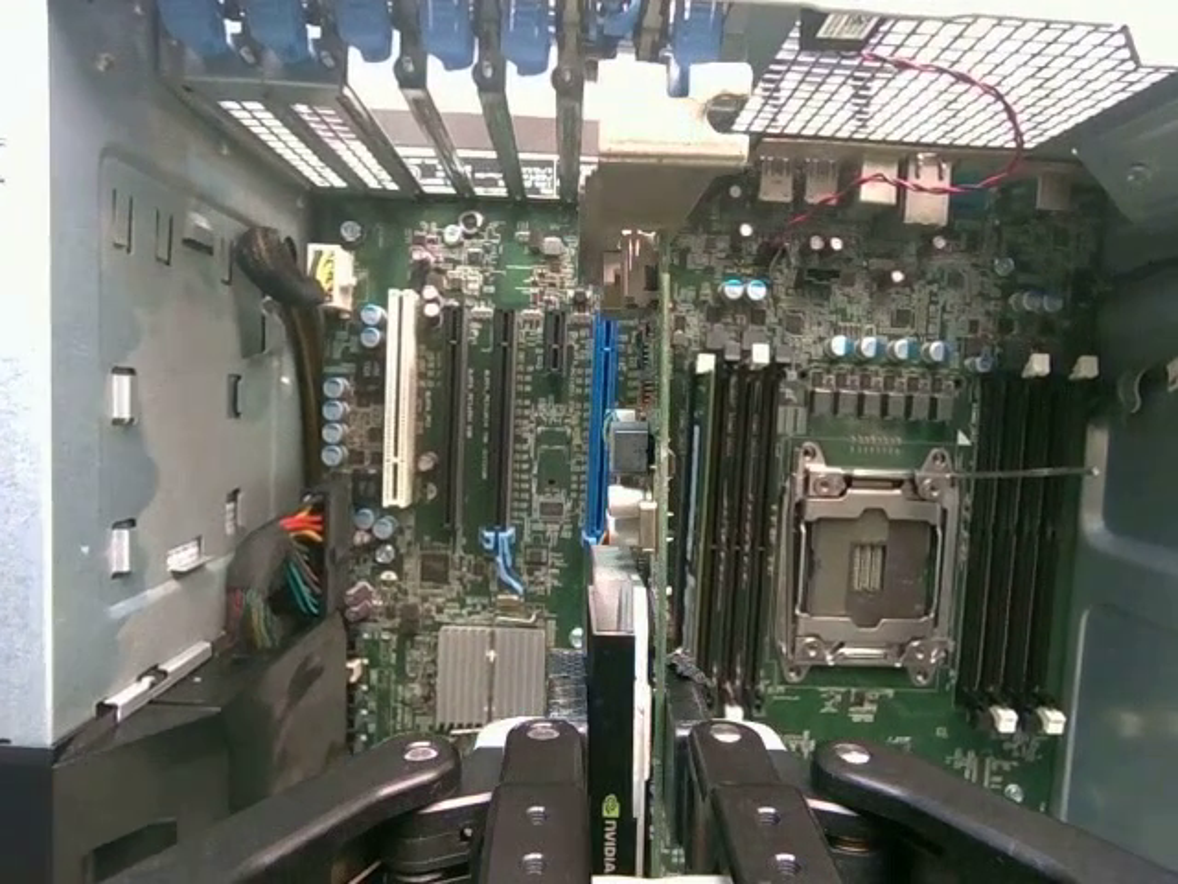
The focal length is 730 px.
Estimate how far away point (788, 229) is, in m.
0.29
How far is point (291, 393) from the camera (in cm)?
28.5
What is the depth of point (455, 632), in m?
0.30
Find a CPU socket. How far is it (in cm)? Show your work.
Pixel: (869, 535)
Opposite edges: (863, 664), (870, 469)
Span in the image = √((870 - 863)² + (664 - 469)²) = 195 px
Physical span ≈ 8.3 cm
Distance from the camera = focal length · physical span / span in the image = 730 · 8.3 / 195 = 31.1 cm
